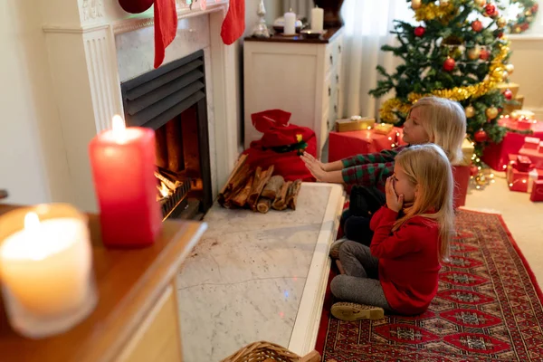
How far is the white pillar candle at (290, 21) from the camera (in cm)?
308.4
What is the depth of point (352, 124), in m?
3.12
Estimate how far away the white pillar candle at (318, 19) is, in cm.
325.8
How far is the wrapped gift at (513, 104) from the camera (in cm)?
343.6
